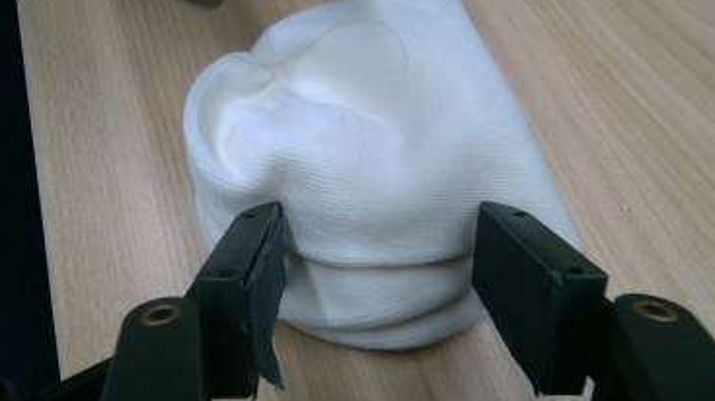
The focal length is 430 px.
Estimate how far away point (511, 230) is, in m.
0.08
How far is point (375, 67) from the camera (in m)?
0.10
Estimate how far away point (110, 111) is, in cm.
13.5
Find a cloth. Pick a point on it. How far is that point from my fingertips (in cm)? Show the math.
Where the fingertips would meet: at (377, 228), depth ~ 11.2 cm
Cloth: at (361, 135), depth ~ 9.0 cm
Ahead = object depth - fingertip depth = 9.0 - 11.2 = -2.2 cm
Right of the fingertips ~ -0.5 cm
Down from the fingertips ~ -2.1 cm
Distance = sqrt(ahead**2 + right**2 + down**2) = sqrt((-2.2)**2 + (-0.5)**2 + (-2.1)**2) = 3.1 cm
